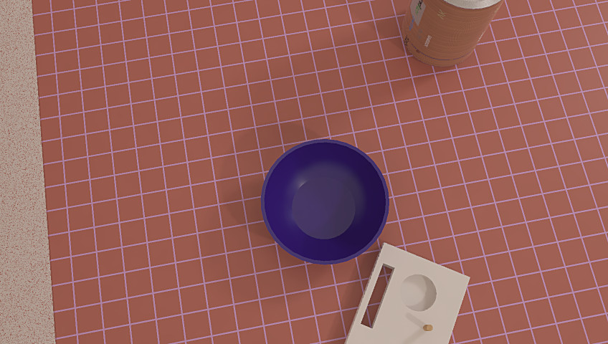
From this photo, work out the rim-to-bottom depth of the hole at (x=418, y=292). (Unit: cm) 0.7
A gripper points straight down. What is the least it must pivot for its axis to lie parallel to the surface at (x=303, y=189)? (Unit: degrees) 89
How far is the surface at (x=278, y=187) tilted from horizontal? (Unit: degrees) 54
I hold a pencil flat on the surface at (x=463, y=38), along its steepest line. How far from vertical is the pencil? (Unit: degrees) 0
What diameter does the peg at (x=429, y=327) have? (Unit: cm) 0.5
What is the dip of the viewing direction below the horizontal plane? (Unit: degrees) 74
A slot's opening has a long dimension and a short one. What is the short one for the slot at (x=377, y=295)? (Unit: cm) 1.1
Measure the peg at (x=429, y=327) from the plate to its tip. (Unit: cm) 1.3
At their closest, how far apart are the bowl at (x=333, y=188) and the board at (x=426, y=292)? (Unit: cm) 1.5
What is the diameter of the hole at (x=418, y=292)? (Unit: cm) 3.1
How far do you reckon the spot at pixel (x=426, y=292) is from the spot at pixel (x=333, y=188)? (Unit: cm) 12.0
